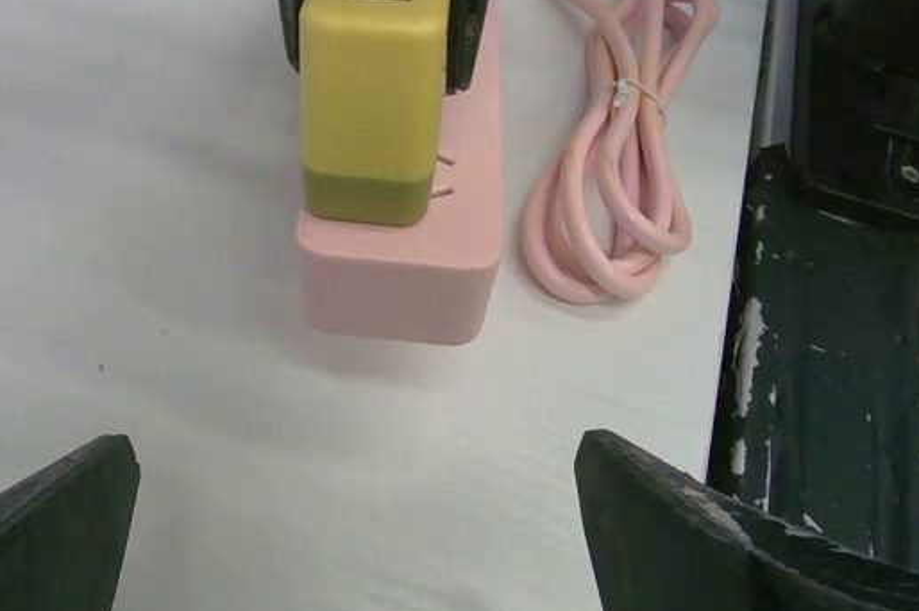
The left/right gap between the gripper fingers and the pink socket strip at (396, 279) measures 0.008 meters right.
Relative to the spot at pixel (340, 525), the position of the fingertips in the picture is higher.
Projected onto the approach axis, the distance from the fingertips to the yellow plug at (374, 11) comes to 0.047 meters.
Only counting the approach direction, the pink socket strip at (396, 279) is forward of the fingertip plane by 0.033 meters.
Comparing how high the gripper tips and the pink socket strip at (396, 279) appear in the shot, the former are lower.
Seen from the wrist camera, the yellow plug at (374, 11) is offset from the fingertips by 0.003 meters right.
